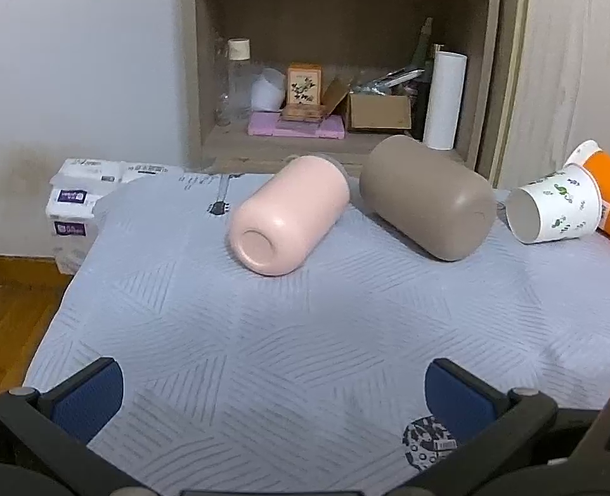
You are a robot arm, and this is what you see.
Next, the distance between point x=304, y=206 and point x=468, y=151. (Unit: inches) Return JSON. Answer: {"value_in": 21.6}
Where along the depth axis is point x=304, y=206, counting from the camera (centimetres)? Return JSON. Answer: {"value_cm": 34.2}
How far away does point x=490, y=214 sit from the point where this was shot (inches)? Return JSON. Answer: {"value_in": 14.3}
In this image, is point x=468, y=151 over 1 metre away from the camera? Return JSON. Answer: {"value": false}
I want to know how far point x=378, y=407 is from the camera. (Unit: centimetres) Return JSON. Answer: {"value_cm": 25.2}
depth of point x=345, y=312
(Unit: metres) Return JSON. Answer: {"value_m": 0.321}
